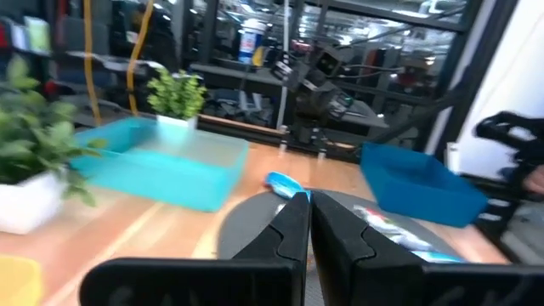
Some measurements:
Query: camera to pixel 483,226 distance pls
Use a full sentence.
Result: The range from the camera to pixel 483,226 is 53.9 cm.
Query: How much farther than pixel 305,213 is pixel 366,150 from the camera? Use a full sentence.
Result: Measured from the camera, pixel 366,150 sits behind pixel 305,213 by 60.1 cm.
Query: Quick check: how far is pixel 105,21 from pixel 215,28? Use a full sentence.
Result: The actual distance between pixel 105,21 and pixel 215,28 is close to 326.7 cm.
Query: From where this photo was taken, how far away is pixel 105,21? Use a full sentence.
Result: Looking through the camera, pixel 105,21 is about 344.3 cm away.
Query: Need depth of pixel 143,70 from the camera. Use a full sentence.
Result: Pixel 143,70 has a depth from the camera of 196.2 cm.
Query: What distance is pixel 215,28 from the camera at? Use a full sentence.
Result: Along the camera's viewing axis, pixel 215,28 is 107.2 cm out.
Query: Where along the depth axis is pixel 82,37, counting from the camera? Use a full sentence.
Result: Looking through the camera, pixel 82,37 is about 313.4 cm away.
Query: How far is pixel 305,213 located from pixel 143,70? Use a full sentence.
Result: In the real scene, pixel 305,213 and pixel 143,70 are separated by 219.7 cm, point to point.
